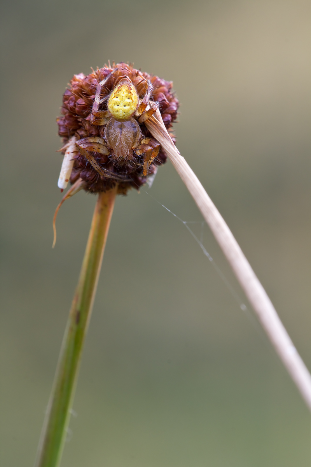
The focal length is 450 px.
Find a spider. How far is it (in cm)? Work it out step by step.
Position in the image: (120, 127)
Opposite edges: (114, 176), (128, 77)
Size in the image = sqrt((128 - 114)^2 + (176 - 77)^2) = 100 px
Physical size ≈ 1.1 cm
Depth = focal length * physical size / size in the image = 450 * 1.1 / 100 = 5.0 cm
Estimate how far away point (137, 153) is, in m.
0.05
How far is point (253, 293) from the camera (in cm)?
3.2
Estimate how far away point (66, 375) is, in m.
0.05
